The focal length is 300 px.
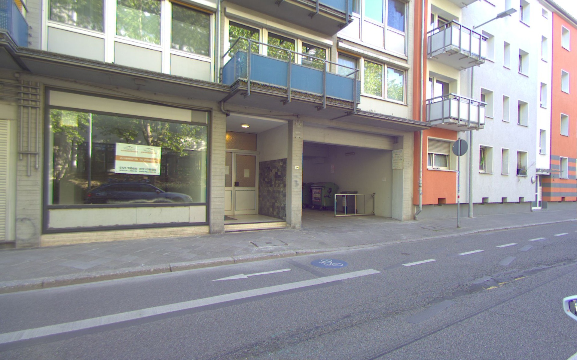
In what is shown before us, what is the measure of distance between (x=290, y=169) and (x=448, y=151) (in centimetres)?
871

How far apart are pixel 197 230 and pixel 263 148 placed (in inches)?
168

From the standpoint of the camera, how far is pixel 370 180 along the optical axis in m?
13.8

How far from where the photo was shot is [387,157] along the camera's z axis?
12.9 meters

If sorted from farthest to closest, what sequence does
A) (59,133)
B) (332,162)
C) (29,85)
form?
(332,162), (59,133), (29,85)

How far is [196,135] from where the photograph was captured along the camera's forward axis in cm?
902

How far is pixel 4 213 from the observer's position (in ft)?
20.0

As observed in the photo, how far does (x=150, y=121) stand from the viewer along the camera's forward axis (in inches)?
307

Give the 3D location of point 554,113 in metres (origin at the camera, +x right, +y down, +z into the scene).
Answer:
(17.11, -4.28, 19.21)

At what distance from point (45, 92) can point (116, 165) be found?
197 centimetres

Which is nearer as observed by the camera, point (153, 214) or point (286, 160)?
point (153, 214)

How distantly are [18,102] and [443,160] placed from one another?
15128 mm

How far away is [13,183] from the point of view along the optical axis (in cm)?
609

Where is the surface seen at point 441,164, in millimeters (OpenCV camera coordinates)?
(7003, -791, 13758)

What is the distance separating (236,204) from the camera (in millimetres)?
11149

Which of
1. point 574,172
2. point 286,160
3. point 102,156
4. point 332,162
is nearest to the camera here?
point 286,160

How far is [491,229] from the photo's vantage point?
10639mm

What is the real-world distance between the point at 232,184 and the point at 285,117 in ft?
10.7

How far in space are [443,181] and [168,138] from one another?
38.5 ft

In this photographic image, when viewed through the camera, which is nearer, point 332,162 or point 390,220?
point 390,220

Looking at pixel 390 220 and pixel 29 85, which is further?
pixel 390 220

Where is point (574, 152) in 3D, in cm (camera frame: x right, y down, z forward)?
(2014, -204, 2099)

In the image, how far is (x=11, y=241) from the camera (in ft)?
20.1
